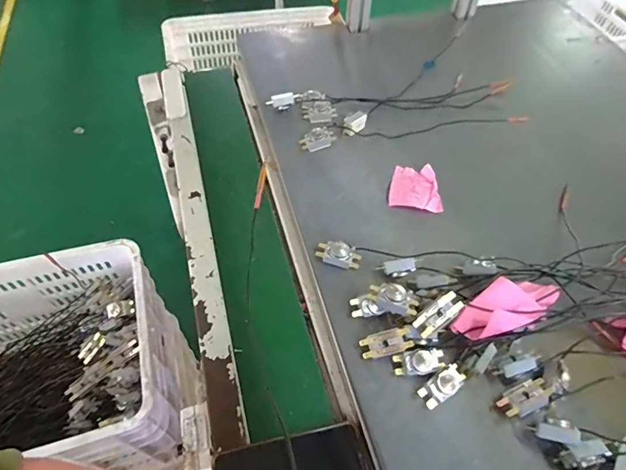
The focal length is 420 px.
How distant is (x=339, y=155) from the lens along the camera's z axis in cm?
70.6

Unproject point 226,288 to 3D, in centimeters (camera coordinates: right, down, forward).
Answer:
(-12.1, 7.6, 57.9)

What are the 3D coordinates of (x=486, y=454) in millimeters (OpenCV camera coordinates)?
(183, 232, 430)

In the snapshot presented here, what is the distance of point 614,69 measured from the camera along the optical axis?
2.867 feet

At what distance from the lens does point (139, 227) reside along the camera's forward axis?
1.82 metres

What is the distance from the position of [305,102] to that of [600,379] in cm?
59.3

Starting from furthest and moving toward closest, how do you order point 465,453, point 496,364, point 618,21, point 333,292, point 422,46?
point 618,21 > point 422,46 > point 333,292 > point 496,364 > point 465,453

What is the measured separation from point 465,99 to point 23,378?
38.28 inches

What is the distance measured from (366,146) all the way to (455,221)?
7.63 inches

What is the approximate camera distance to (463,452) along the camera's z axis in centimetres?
42.8

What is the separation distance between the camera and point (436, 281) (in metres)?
0.53

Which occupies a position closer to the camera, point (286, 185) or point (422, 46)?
point (286, 185)

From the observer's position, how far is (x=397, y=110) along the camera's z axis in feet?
2.58

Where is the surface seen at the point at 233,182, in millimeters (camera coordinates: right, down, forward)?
(-134, -86, 705)

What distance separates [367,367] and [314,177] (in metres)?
0.33

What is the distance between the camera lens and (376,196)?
25.58 inches

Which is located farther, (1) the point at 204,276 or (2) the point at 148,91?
(2) the point at 148,91

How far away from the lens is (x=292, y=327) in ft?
1.81

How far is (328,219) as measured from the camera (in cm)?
62.7

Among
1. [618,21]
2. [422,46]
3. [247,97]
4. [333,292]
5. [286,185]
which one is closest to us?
[333,292]

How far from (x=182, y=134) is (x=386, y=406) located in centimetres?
57.5

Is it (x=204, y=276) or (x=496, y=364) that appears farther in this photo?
(x=204, y=276)

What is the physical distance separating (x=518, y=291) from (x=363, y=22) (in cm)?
69.8
